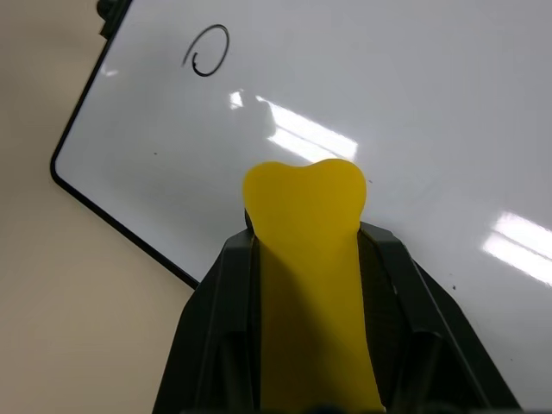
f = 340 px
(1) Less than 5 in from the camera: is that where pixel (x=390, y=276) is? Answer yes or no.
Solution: yes
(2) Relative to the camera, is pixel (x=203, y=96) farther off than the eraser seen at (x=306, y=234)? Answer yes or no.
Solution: yes
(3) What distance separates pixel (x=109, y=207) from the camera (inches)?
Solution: I'd estimate 7.7 in.
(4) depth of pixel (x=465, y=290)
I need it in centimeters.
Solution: About 13.5 cm from the camera.
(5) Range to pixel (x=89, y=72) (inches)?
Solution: I'd say 8.3 in.
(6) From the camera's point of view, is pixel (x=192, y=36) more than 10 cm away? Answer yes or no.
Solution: yes
